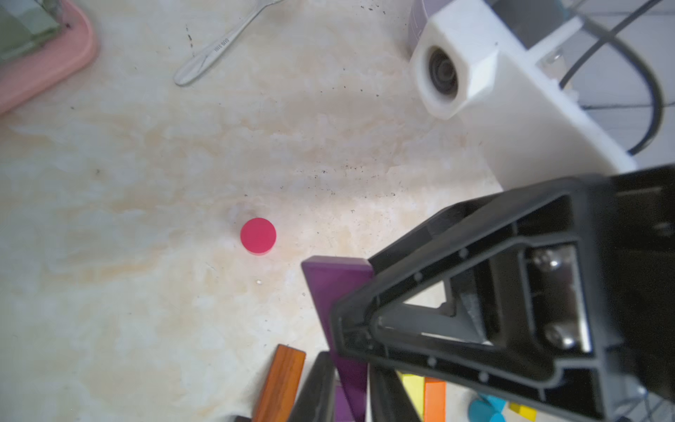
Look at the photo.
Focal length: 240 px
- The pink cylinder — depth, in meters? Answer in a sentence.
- Measured from the camera, the pink cylinder is 0.206 m away.
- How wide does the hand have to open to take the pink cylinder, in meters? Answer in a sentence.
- To grasp the pink cylinder, the gripper must open about 0.031 m.
